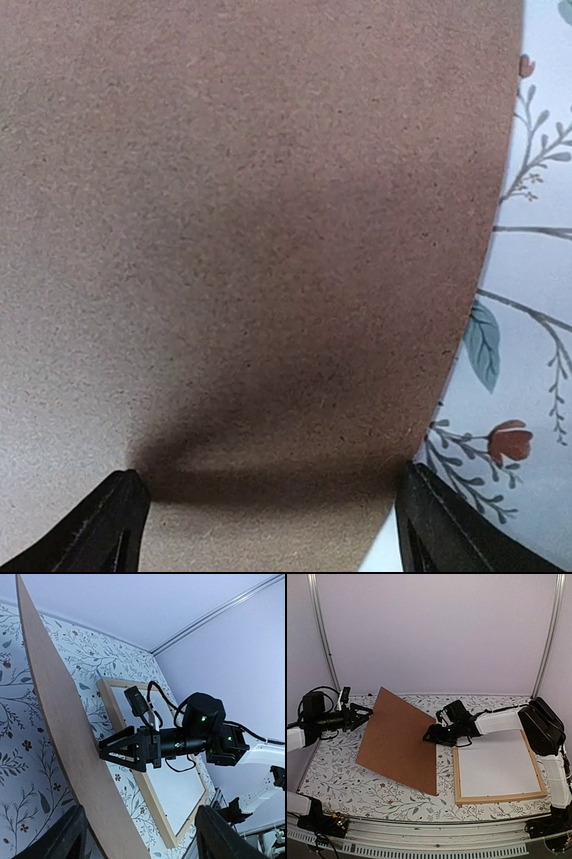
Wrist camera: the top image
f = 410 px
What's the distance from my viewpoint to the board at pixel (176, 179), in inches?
3.4 in
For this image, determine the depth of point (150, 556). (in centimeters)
9.7 cm
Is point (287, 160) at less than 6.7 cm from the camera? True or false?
False
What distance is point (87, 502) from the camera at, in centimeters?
7.1 cm
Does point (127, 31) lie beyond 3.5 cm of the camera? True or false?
True
